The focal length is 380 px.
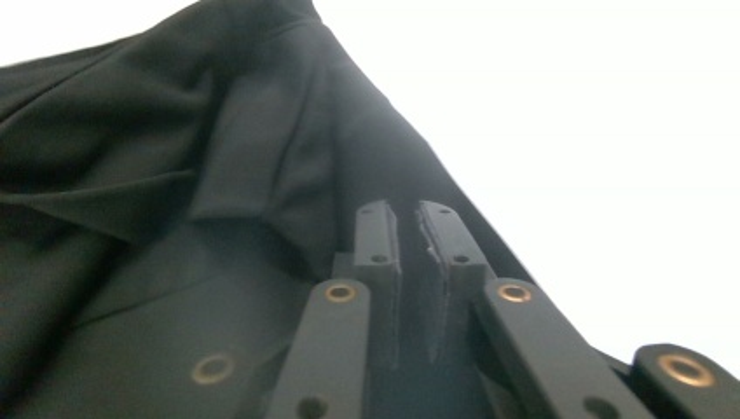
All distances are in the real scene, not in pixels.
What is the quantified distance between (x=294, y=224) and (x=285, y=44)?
0.316 ft

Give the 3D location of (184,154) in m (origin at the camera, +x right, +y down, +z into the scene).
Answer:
(-0.076, -0.023, 0.156)

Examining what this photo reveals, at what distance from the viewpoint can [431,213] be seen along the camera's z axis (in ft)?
0.307

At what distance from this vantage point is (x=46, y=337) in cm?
10.8

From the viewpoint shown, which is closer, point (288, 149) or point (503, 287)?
point (503, 287)

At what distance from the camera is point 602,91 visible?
7.27 inches

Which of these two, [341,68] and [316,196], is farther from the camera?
[341,68]

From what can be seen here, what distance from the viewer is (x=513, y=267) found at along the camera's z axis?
97mm

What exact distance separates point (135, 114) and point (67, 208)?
4.3 centimetres

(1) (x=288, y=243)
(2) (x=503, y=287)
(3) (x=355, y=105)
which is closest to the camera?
(2) (x=503, y=287)

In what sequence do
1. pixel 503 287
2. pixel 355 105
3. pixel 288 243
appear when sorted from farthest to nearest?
1. pixel 355 105
2. pixel 288 243
3. pixel 503 287

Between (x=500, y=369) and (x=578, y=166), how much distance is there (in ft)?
0.406

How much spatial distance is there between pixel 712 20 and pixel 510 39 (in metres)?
0.113

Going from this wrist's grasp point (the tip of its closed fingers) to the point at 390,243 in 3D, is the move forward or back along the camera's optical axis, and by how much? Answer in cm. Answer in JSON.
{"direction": "back", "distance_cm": 3.1}

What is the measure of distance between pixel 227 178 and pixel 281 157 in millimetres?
21

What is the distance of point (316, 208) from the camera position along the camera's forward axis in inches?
5.06

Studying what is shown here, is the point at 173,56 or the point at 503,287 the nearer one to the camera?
the point at 503,287

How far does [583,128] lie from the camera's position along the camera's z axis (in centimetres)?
17.2

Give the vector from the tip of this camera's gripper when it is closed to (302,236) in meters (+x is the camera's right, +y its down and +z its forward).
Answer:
(-0.030, 0.002, 0.008)

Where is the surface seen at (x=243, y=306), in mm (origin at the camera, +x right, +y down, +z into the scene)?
(-36, 28, 110)

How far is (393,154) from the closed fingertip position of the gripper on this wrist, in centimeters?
3.2

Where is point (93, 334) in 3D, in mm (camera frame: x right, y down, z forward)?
(-81, 37, 111)

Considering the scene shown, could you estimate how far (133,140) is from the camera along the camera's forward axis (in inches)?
5.91

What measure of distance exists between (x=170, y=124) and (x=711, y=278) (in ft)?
0.697

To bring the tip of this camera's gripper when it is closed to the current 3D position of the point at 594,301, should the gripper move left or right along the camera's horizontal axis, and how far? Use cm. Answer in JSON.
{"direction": "right", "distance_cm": 6.8}

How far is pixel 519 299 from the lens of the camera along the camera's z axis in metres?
0.067

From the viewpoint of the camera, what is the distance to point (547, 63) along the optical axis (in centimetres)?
19.7
